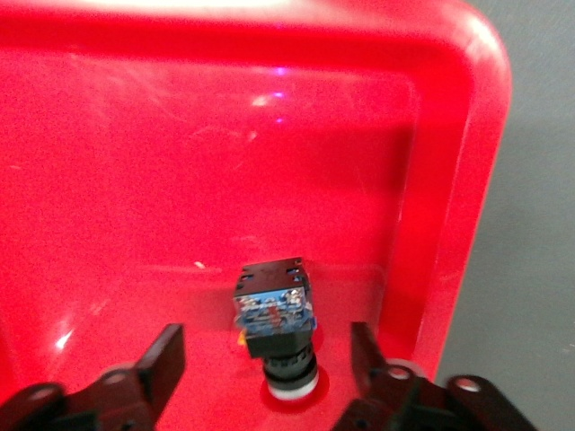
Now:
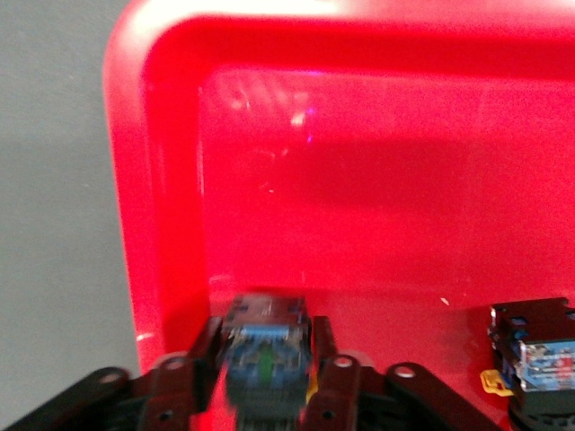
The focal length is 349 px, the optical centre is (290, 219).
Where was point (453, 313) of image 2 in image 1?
[209, 276]
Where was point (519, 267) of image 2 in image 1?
[254, 231]
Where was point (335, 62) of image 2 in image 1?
[30, 46]
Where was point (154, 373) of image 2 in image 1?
on the gripper
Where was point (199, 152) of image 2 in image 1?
out of view
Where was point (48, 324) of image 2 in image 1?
out of view
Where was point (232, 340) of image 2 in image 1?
moved
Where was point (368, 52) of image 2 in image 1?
[48, 37]
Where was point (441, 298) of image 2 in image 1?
[194, 263]
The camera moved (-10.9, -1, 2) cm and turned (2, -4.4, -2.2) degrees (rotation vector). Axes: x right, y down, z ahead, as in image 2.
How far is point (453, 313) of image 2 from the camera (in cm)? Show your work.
Match in image 1: (209, 276)
Lens distortion: small
Without the rotation = (209, 276) rotated by (-2, 4.4, 2.2) degrees = (234, 285)
Parallax in x = 234 − 453 = -219 px
Pixels from centre = 234 − 290 = -56 px
Depth = (focal length × move right − pixels from centre × move ahead) / parallax = (349 × (-10.9) − (-56) × 2) / (-219) = (-3804.1 − (-112)) / (-219) = -3692.1 / (-219) = 16.9 cm
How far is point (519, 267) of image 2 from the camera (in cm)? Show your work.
Match in image 1: (254, 231)
Lens distortion: small
Without the rotation = (254, 231) rotated by (-2, 4.4, 2.2) degrees = (280, 242)
Parallax in x = 280 − 519 = -239 px
Pixels from centre = 280 − 290 = -10 px
Depth = (focal length × move right − pixels from centre × move ahead) / parallax = (349 × (-10.9) − (-10) × 2) / (-239) = (-3804.1 − (-20)) / (-239) = -3784.1 / (-239) = 15.8 cm
